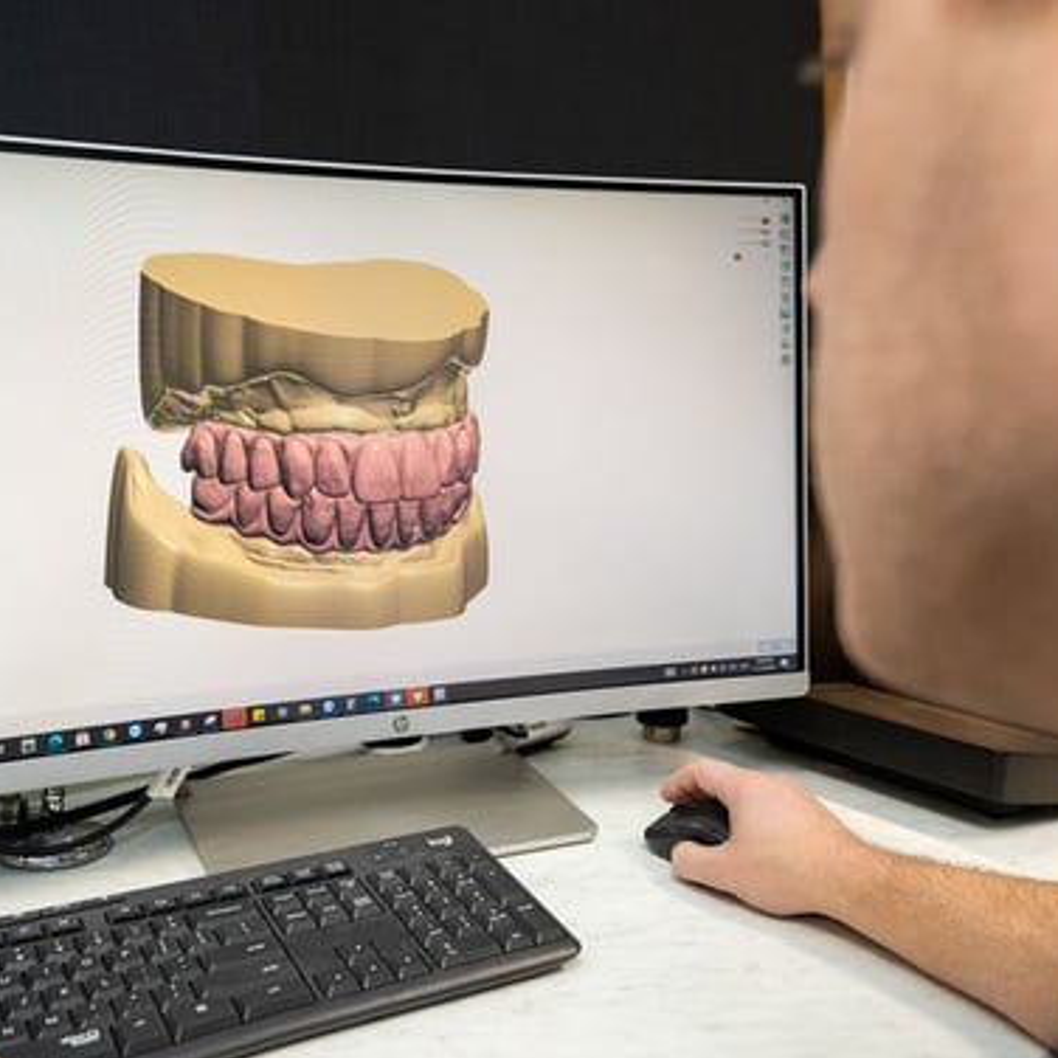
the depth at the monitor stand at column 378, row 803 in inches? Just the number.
39.4
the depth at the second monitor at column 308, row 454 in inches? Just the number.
36.6
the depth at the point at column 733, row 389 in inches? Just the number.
40.6
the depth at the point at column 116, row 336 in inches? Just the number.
34.6
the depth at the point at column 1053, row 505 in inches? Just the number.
19.8
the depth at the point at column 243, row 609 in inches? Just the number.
36.3
